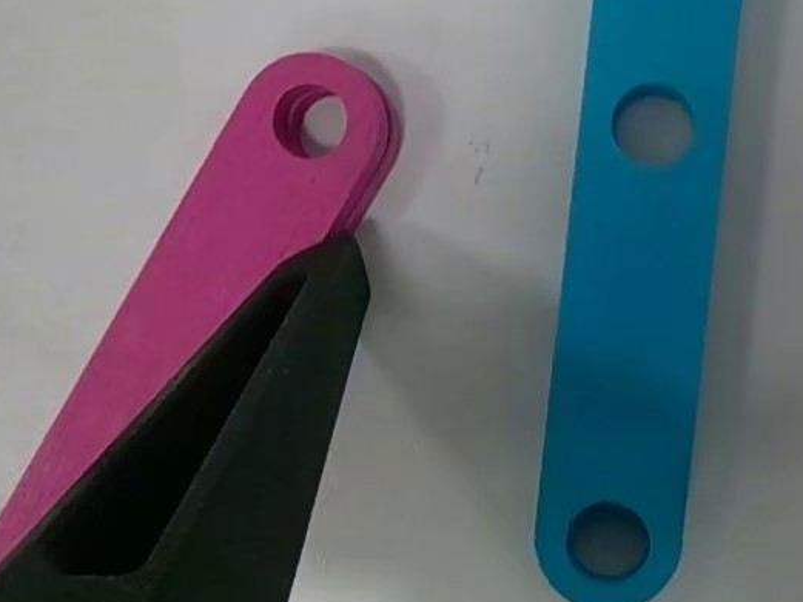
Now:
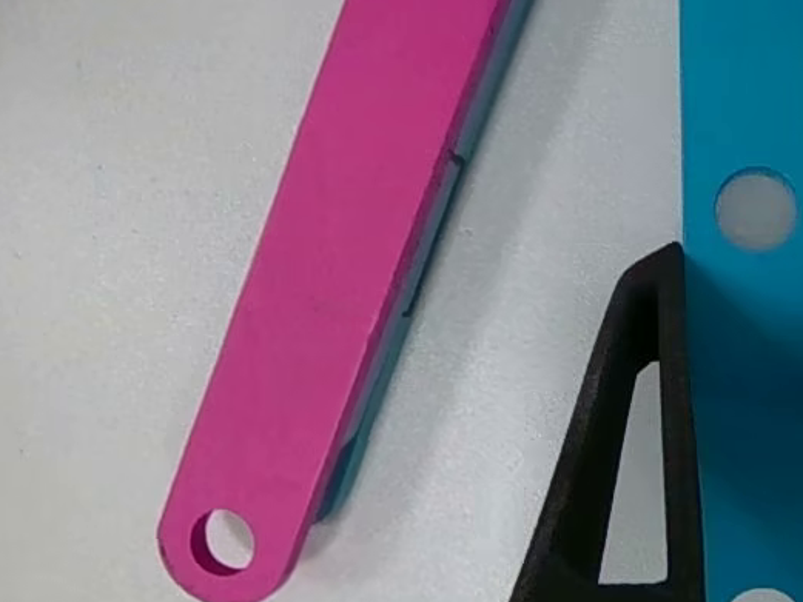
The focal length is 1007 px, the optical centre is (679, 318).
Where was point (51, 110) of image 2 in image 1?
out of view
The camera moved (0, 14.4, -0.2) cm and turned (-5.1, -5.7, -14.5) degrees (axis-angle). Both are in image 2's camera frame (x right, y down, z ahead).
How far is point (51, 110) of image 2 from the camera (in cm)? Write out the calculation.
Same point in image 1: out of view, so can't triangulate
Estimated depth: about 14.9 cm
